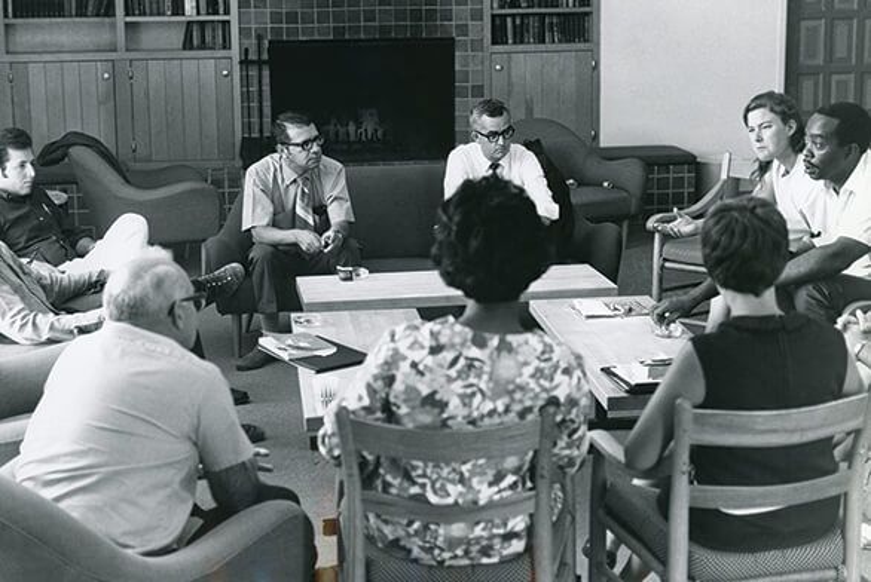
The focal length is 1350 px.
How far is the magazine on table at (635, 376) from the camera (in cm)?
369.1
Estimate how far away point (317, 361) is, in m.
4.07
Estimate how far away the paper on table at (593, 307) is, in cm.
464.1
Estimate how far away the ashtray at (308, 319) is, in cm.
462.5
